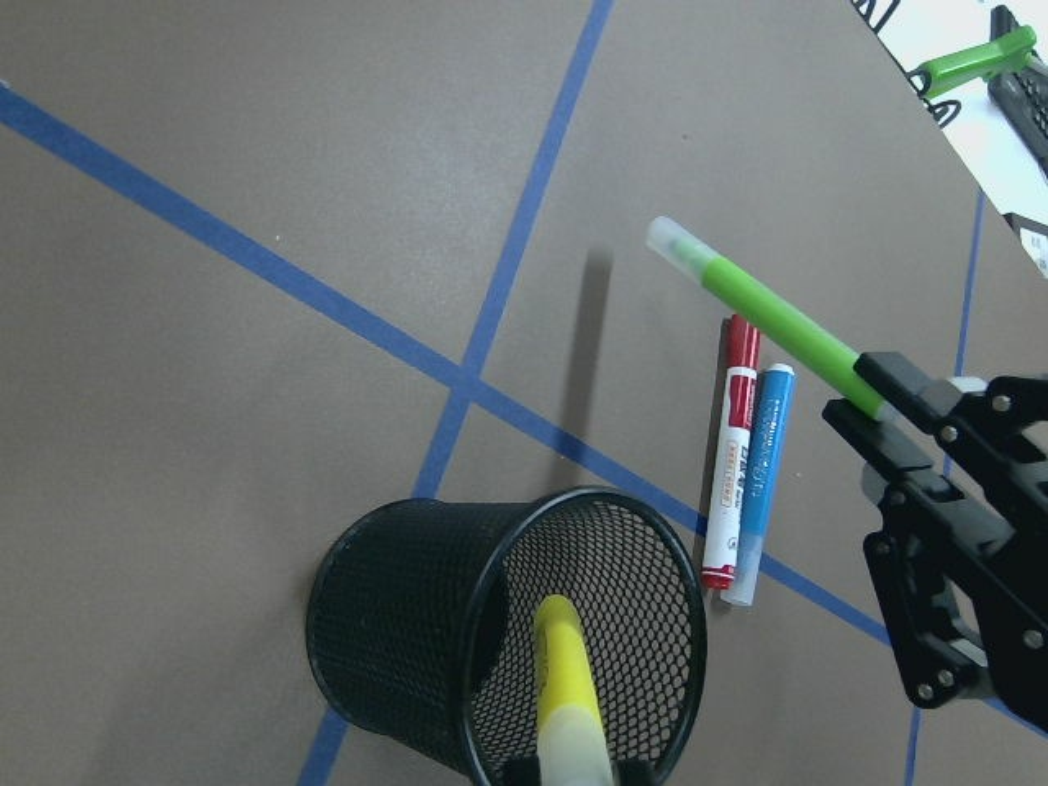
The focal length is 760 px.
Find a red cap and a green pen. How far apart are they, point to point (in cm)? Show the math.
Red cap: pixel (740, 343), depth ≈ 40.2 cm
Green pen: pixel (788, 326), depth ≈ 29.5 cm
Gap in the image plane ≈ 1.2 cm
Depth gap = 40.2 − 29.5 = 10.7 cm
Distance = √(gap in the image plane² + depth gap²) = √(1.2² + 10.7²) = 10.8 cm
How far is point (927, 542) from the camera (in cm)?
24.9
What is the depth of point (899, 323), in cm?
52.9
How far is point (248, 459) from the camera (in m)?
0.245
